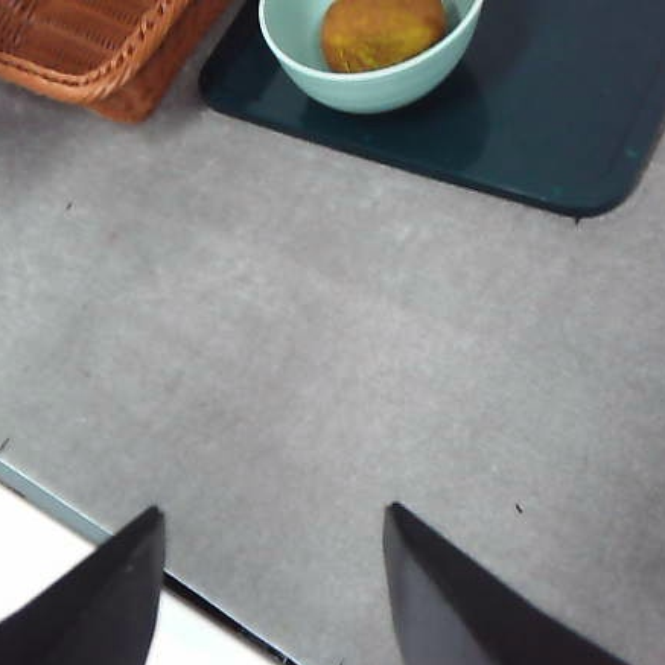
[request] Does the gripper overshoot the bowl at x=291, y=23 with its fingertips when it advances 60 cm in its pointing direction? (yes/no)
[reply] yes
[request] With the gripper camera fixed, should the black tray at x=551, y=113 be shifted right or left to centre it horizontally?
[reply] left
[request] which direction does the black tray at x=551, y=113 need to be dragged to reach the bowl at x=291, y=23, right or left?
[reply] left
